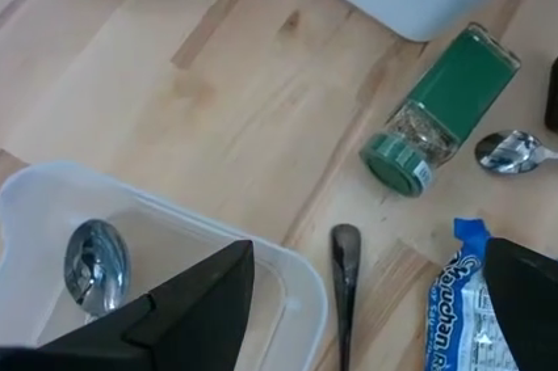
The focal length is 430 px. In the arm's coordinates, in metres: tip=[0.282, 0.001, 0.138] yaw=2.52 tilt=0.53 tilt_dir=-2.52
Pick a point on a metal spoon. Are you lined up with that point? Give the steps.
Metal spoon: pixel (92, 264)
Spot straight below the gripper: (303, 251)
Gap right in the image ≈ -0.109 m
Gap up in the image ≈ -0.006 m
Image right, in the arm's axes = (cos(yaw), sin(yaw)) = (cos(2.52), sin(2.52)) = (-0.813, 0.582)
Image up, in the arm's axes = (-sin(yaw), cos(yaw)) = (-0.582, -0.813)
Move = gap right × image right + gap up × image up = -0.109 × (-0.813, 0.582) + (-0.006) × (-0.582, -0.813) = (0.092, -0.059) m
Target = tip + move = (0.282, 0.001) + (0.092, -0.059) = (0.374, -0.058) m
Length of the move = √(0.092² + (-0.059)²) = 0.109 m
Lined up (within 0.02 m)? 0.109 ≥ 0.02, so no
